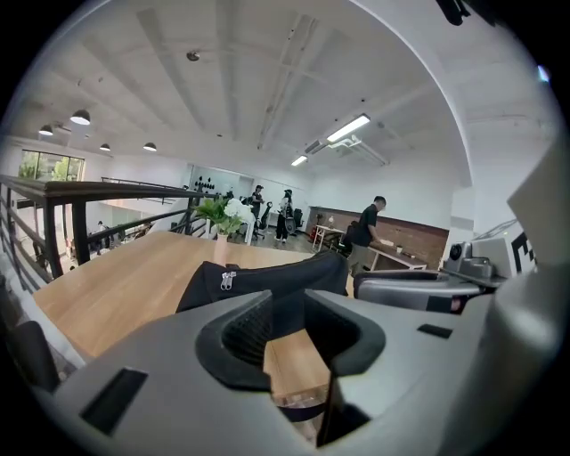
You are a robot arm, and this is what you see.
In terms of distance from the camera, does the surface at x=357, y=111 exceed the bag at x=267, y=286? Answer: Yep
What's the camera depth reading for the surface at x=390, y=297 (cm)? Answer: 8.1 centimeters from the camera.
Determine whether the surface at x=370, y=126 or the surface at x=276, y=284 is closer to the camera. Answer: Closer: the surface at x=276, y=284
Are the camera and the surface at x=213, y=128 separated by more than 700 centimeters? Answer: Nope
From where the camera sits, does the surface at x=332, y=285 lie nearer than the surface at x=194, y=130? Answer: Yep
